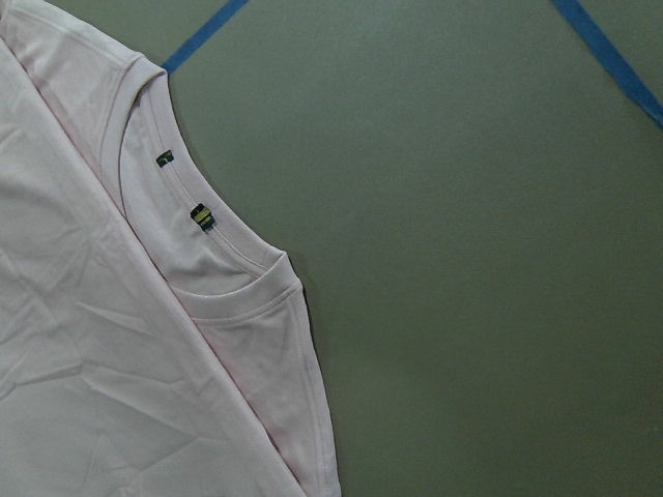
the surface at [21, 464] ↔ the collar seen at [217, 275] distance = 235 millimetres
sensor-to-surface at [624, 295] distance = 246 millimetres
the surface at [465, 421] camera range = 273 millimetres
